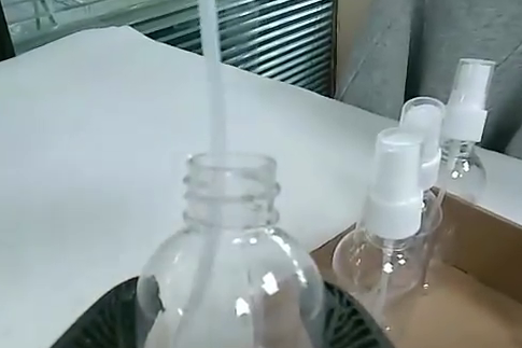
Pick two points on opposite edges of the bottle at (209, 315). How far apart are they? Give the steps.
Physical size ≈ 4.4 cm
Edge pixels: (138, 315), (323, 315)
Apparent size = 323 − 138 = 185 px
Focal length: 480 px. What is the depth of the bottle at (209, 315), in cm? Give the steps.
Distance = focal length × physical size / apparent size = 480 × 4.4 / 185 = 11.4 cm
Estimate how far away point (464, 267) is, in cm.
34.3
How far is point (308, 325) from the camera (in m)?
0.115
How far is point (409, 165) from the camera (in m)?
0.219
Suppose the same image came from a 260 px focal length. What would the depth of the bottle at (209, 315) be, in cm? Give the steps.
Distance = focal length × physical size / apparent size = 260 × 4.4 / 185 = 6.2 cm
